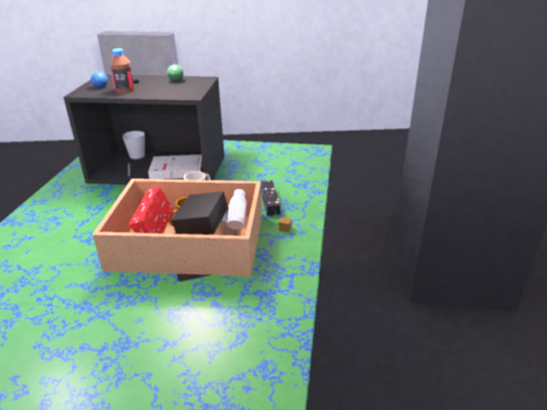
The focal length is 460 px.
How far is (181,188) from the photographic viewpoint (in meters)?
1.431

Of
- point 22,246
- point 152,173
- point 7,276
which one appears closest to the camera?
point 7,276

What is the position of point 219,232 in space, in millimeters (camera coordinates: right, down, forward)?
(-154, 77, 1318)

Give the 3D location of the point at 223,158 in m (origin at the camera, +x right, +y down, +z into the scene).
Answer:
(-0.197, -0.184, 1.827)

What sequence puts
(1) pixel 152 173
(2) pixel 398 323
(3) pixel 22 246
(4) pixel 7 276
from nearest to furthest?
1. (4) pixel 7 276
2. (3) pixel 22 246
3. (1) pixel 152 173
4. (2) pixel 398 323

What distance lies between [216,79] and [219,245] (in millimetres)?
741

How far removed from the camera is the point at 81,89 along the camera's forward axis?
5.161 feet

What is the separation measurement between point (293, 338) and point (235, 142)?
3.629 ft

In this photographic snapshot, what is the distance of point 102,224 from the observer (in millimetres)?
1222

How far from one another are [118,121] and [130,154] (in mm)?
142

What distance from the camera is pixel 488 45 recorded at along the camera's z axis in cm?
160.8

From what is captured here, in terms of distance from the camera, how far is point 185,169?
1.651 m

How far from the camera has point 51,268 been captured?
1.260 m

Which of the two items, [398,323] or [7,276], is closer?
[7,276]

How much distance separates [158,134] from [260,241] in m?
0.740

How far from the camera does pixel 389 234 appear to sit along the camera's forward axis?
108.30 inches

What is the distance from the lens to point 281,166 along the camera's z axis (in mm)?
1766

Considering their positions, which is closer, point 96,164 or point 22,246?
point 22,246

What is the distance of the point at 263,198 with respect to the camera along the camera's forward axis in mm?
1525

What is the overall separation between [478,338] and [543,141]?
2.949ft

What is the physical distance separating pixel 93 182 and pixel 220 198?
25.01 inches

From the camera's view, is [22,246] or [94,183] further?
[94,183]

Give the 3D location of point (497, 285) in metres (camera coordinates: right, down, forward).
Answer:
(1.034, 0.373, 2.127)
